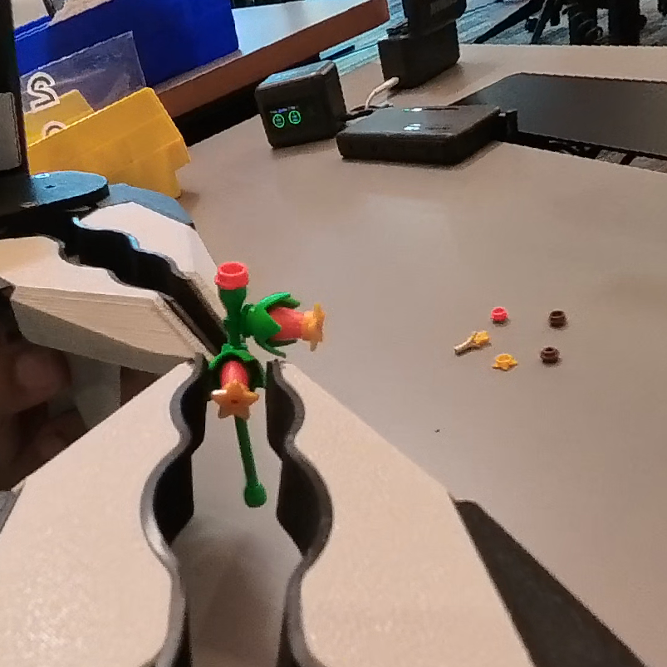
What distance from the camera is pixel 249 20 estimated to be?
3.704ft

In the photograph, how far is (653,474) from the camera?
0.243 meters

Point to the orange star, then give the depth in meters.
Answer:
(232, 395), 0.140 meters

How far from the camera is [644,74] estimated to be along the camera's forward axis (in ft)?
1.911

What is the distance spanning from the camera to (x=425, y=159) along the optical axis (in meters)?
0.547

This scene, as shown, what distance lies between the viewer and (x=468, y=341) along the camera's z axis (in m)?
0.332
